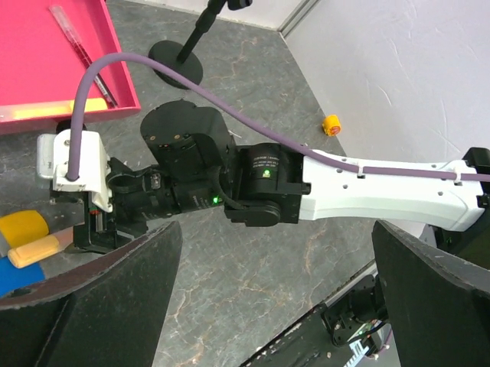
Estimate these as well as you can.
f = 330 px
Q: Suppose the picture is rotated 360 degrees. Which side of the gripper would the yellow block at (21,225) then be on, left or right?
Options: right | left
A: left
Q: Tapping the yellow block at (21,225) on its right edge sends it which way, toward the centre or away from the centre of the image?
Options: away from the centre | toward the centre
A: away from the centre
